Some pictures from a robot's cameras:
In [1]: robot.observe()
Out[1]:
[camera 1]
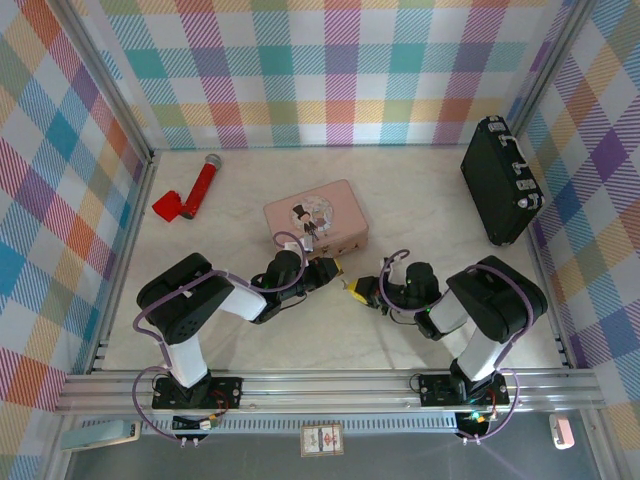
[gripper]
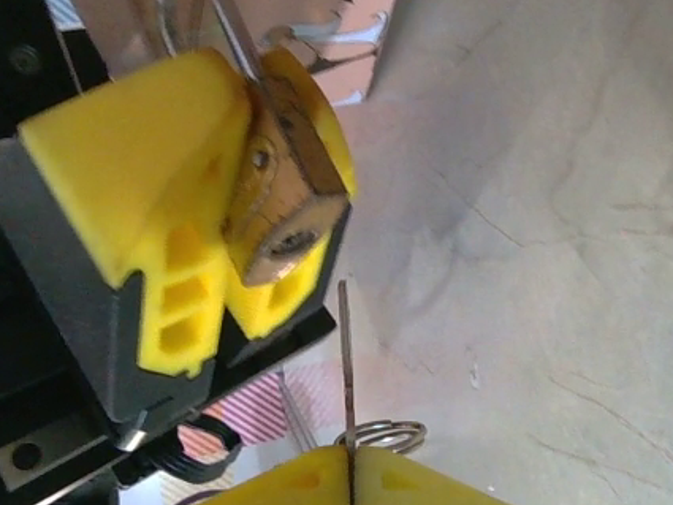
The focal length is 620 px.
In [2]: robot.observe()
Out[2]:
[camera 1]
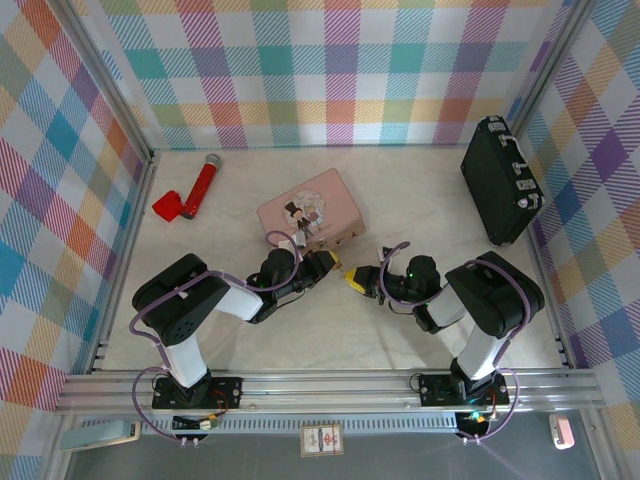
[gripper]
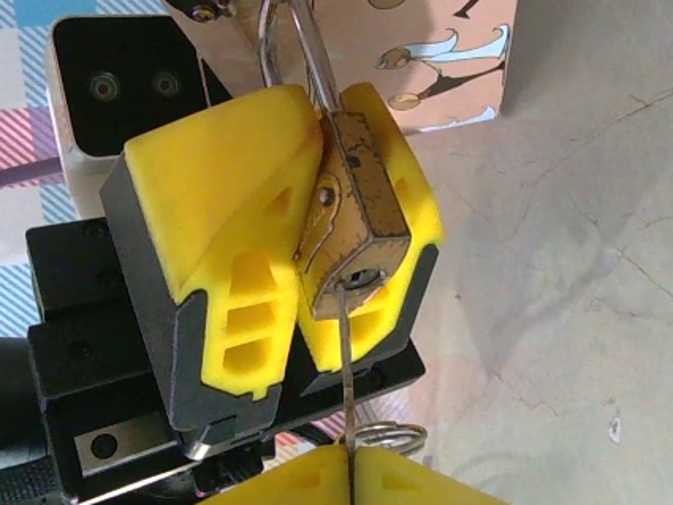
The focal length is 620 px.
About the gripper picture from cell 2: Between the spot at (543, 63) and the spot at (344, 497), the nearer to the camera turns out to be the spot at (344, 497).
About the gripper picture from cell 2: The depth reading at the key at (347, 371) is 12.9 cm.
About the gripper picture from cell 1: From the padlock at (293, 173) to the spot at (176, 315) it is 3.9 cm.
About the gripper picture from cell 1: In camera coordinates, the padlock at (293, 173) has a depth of 9.9 cm.
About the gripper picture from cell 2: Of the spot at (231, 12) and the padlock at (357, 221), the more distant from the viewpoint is the spot at (231, 12).
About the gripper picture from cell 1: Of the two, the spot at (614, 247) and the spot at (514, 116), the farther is the spot at (514, 116).
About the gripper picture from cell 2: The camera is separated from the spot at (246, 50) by 15.2 cm.
